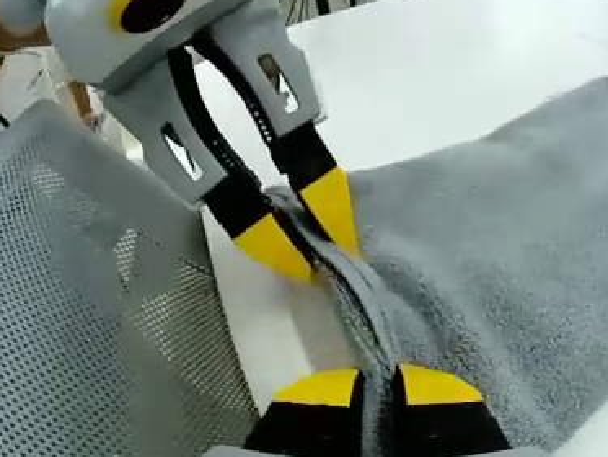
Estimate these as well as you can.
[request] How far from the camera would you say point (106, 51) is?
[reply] I'd estimate 9 centimetres.
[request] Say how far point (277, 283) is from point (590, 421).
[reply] Looks like 19 centimetres.
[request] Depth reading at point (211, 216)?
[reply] Somewhere near 27 centimetres.
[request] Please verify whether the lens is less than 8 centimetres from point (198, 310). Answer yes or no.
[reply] No
